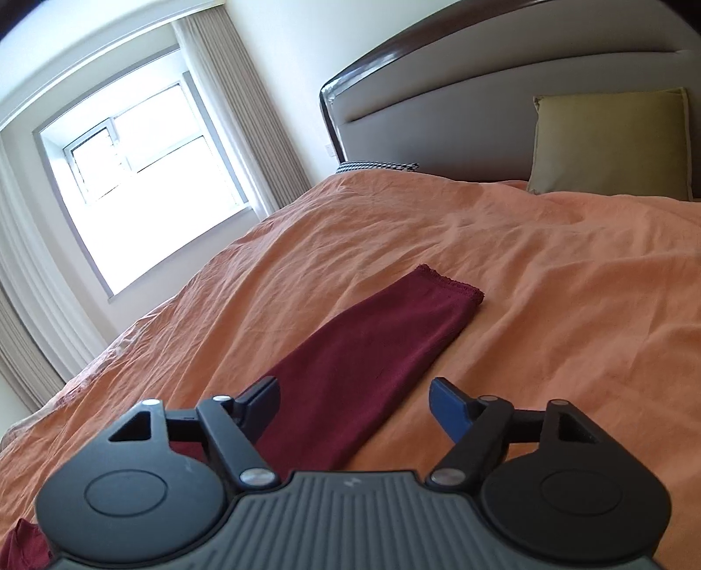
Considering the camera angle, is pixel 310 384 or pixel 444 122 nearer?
pixel 310 384

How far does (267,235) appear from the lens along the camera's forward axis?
63.4cm

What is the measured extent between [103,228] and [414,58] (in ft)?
9.892

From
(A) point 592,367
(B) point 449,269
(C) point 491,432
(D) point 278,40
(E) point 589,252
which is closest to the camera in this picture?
(C) point 491,432

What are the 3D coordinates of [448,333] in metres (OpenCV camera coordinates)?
(0.068, 0.019, 0.225)

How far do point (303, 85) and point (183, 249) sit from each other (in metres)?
1.520

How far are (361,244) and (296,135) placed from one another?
7.358 ft

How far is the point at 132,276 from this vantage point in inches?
91.91

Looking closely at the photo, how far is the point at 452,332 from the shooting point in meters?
0.225

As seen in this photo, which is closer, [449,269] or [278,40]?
[449,269]

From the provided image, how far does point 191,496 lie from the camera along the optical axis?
0.154 ft

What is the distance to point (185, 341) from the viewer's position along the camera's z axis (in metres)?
0.496

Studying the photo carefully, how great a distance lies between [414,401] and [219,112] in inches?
103.89

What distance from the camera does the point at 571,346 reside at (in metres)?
0.171

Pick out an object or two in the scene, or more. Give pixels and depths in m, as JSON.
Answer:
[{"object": "dark-framed grey headboard", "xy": [438, 109], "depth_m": 0.868}, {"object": "olive pillow", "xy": [609, 145], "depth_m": 0.404}]

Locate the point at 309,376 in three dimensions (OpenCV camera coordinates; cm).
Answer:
(-3.6, 5.8, 26.1)

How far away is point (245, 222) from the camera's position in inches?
98.83

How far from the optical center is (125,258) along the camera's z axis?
7.924 ft
